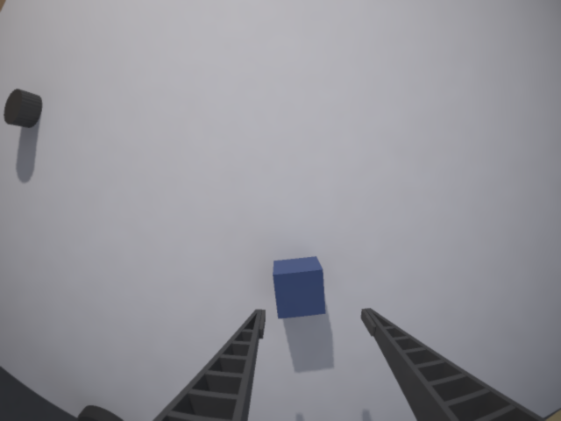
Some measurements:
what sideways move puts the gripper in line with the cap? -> 10 inches to the left to line up with the cap.
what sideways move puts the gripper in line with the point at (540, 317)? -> 12 inches to the right to line up with the point at (540, 317).
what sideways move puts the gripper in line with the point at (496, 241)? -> 7 inches to the right to line up with the point at (496, 241).
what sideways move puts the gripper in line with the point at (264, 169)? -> 1 inch to the left to line up with the point at (264, 169).
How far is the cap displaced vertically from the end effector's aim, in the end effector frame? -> Shift 6 inches up to line up.
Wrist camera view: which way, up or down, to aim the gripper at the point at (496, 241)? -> Looks like up.
